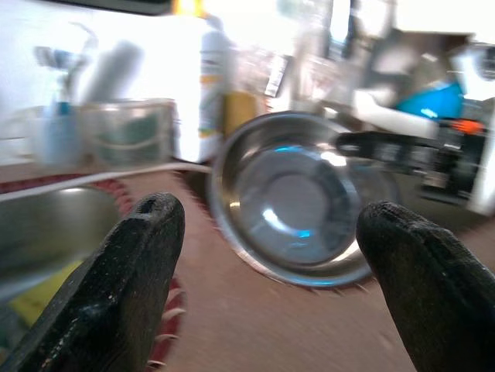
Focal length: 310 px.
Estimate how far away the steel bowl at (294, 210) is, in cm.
29.3
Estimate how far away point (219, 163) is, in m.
0.291
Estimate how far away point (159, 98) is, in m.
0.480
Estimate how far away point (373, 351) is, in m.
0.207
